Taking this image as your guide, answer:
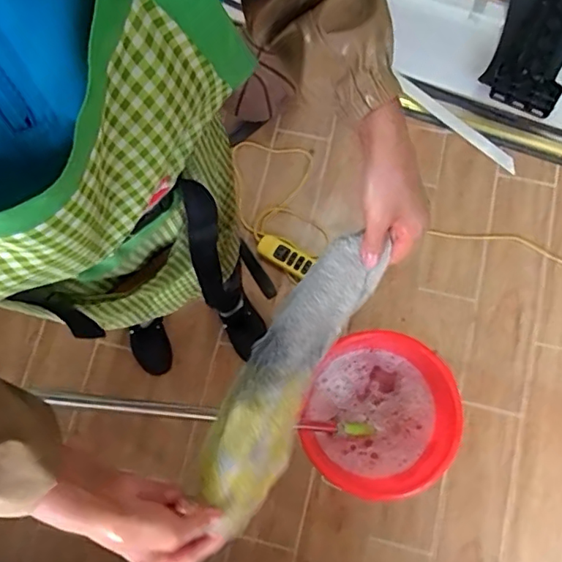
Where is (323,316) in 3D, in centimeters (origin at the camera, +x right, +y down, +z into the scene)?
(4.0, 3.3, 49.7)

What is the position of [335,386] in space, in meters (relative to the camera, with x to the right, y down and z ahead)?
(0.116, 0.223, 1.122)

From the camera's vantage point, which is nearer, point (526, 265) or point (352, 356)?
point (352, 356)

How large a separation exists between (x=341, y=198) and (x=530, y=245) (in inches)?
19.54

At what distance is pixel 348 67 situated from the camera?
41.4cm

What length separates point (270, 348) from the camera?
0.52m

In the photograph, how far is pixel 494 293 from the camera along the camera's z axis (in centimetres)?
131.2

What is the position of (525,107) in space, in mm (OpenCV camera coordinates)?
(610, -435, 1319)

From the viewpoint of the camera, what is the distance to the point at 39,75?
0.22 m

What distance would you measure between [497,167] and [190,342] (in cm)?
91.2

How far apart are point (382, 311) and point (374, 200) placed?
0.94 meters

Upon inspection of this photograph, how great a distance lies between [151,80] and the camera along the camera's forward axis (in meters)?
0.25

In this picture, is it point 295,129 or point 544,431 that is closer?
point 544,431

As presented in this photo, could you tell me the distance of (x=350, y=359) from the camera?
1.13 m

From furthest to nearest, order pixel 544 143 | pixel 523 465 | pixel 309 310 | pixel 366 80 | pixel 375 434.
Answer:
1. pixel 544 143
2. pixel 523 465
3. pixel 375 434
4. pixel 309 310
5. pixel 366 80

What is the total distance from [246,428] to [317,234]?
3.007 ft

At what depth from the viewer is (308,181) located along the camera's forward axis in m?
1.40

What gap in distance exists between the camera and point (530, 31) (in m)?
1.33

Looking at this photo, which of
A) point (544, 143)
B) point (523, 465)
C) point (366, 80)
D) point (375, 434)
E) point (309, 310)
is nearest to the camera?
point (366, 80)

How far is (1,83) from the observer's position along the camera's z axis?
0.22 meters

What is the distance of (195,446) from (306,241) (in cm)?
58.1

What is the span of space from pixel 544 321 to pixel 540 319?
0.01 m

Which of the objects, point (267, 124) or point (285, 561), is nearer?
point (285, 561)
